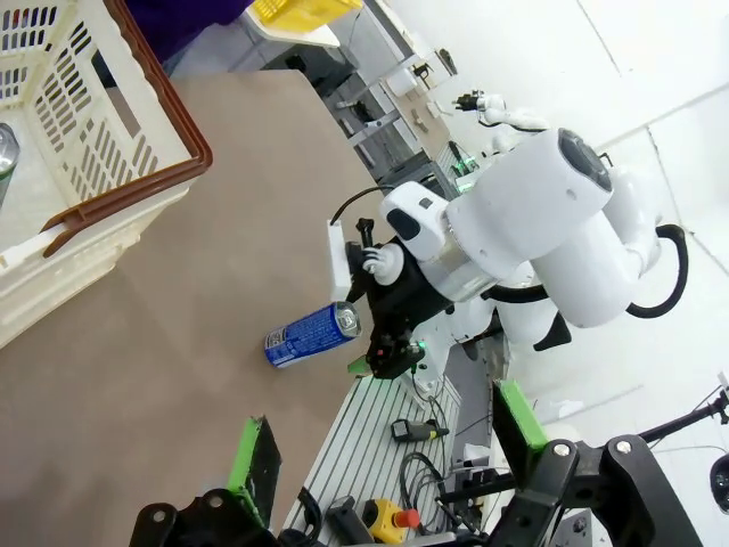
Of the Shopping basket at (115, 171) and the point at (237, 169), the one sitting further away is the point at (237, 169).
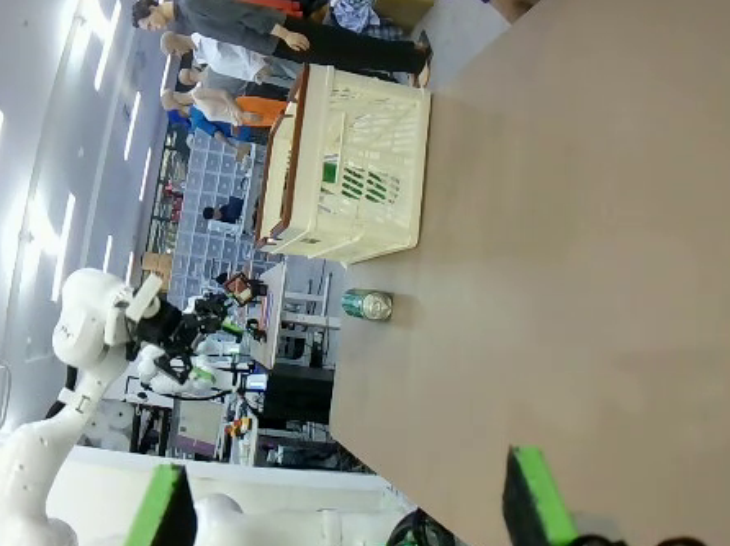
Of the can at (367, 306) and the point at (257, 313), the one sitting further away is the point at (257, 313).
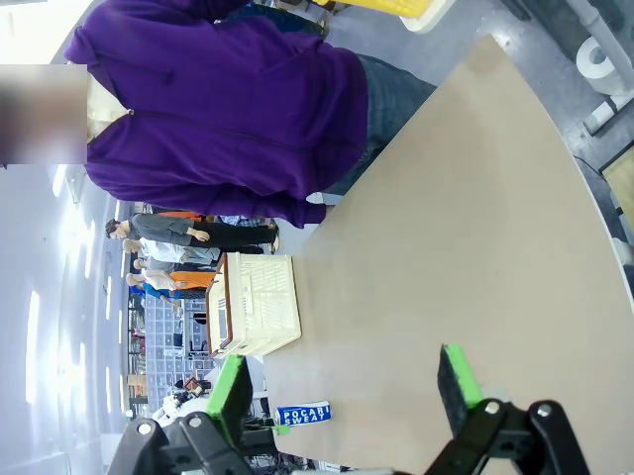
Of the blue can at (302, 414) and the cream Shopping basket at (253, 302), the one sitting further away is the cream Shopping basket.
